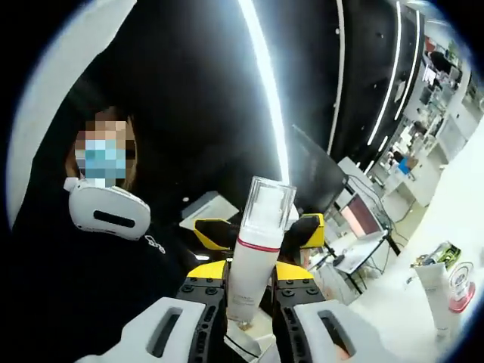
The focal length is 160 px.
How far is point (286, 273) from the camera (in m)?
0.09
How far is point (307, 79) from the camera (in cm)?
207.9
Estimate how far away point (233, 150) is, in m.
2.55
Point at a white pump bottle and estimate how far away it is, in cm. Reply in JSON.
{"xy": [257, 257], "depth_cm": 9.3}
